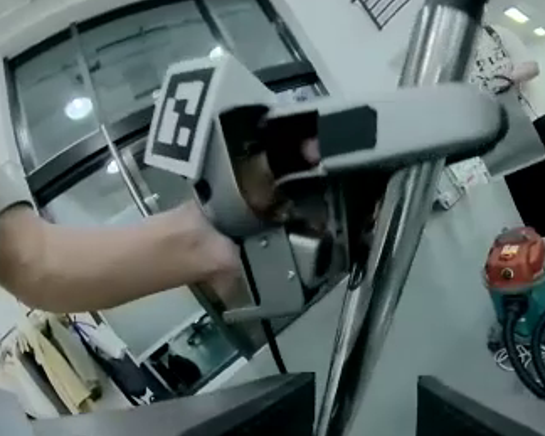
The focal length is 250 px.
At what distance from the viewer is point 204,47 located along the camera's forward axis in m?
3.23

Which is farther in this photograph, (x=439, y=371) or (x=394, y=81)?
(x=394, y=81)

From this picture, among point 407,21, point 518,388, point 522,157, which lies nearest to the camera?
point 518,388

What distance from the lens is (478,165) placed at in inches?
138.95

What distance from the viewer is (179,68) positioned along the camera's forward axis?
0.494 feet

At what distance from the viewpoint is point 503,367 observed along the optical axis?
60.2 centimetres

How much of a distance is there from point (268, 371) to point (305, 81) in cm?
354.4

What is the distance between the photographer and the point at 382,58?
11.398ft

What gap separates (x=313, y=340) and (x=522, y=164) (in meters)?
1.96

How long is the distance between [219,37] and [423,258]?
12.078ft

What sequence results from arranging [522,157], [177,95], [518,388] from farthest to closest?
[522,157]
[518,388]
[177,95]

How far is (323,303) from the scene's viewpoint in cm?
267.7

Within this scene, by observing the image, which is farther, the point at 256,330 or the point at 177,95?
the point at 256,330

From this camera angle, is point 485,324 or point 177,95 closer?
point 177,95

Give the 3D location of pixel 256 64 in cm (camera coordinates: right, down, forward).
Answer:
(-30.8, -203.3, 334.2)

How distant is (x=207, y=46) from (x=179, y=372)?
3852mm

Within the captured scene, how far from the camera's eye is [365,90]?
3.24 metres

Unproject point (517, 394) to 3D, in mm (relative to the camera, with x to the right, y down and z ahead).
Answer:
(805, 617, 473)

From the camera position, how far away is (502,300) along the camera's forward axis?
0.63 meters

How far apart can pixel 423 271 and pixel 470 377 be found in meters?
1.26

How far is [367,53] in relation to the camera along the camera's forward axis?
11.127ft

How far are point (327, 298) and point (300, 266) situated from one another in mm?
2819

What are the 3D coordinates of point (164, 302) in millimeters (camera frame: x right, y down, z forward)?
(-1103, 787, 2512)
